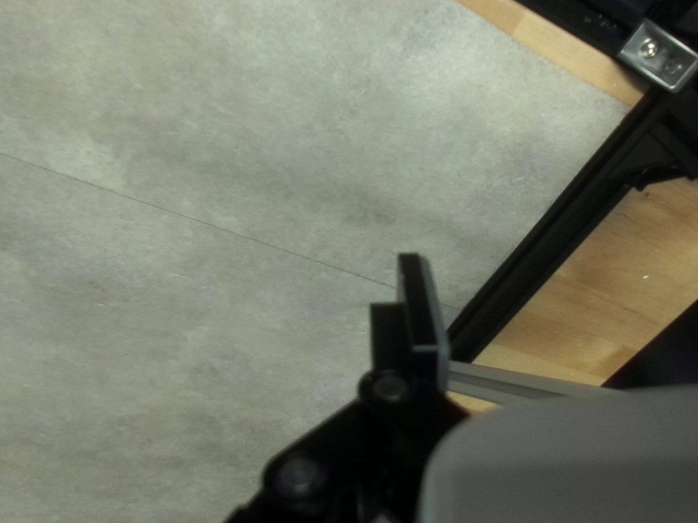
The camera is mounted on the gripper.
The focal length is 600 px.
[INFO] viewer distance to pixel column 697, row 177 (cm): 26.2
[INFO] pixel column 121, row 485 to pixel column 697, row 177 straight line (cm): 48.0
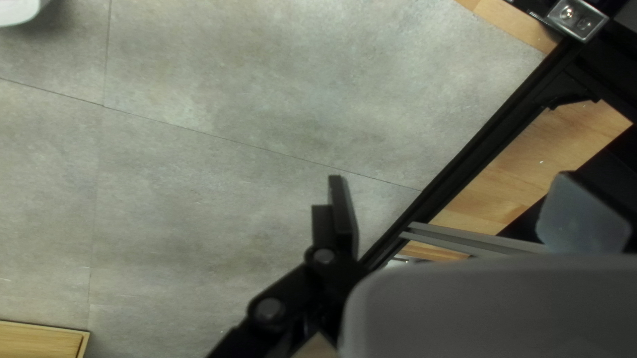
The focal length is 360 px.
[INFO] viewer distance to pixel column 143, row 194 (cm): 33.7
[INFO] pixel column 517, row 281 to pixel column 143, row 194 straight line (cm): 33.2
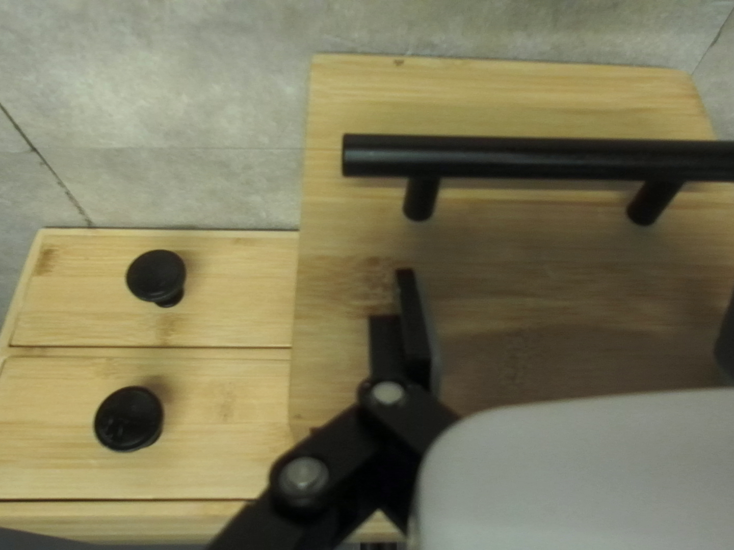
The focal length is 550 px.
[INFO] viewer distance to pixel column 337, row 347 (cm): 15.6
[INFO] pixel column 28, row 146 to pixel column 337, row 347 straight line (cm): 21.5
